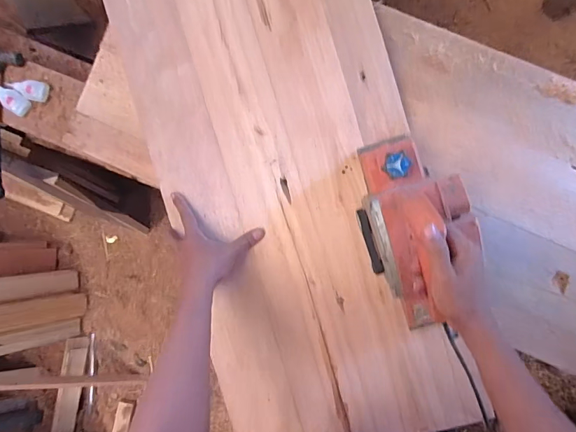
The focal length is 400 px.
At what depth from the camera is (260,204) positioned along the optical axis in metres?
0.637

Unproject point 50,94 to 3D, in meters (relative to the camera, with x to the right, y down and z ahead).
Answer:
(-0.453, -0.230, 0.800)

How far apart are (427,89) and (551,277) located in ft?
1.148

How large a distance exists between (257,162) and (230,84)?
13.0 centimetres

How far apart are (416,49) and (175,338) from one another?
0.549 m

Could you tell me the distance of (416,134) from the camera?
2.074ft

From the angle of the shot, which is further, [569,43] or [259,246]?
[569,43]

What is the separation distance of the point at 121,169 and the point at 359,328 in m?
0.484

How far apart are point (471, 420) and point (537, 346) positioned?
0.153 metres

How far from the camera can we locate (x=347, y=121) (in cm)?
62.2

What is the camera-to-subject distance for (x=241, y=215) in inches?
25.27

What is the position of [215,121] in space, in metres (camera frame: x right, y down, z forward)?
(-0.114, -0.148, 0.652)

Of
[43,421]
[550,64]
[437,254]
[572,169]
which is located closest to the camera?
[437,254]

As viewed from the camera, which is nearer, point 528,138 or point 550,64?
point 528,138

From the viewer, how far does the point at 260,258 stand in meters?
0.626

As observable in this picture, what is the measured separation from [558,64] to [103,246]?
5.407ft

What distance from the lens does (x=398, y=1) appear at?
1.314m

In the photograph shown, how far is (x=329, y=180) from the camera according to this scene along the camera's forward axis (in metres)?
0.623

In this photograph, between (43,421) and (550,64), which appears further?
(43,421)

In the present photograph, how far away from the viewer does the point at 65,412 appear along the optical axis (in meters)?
1.537

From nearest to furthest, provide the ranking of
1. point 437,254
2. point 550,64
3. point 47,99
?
1. point 437,254
2. point 47,99
3. point 550,64

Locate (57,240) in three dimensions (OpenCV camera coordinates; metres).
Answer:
(-0.879, 0.100, 1.553)

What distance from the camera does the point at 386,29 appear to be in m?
0.641
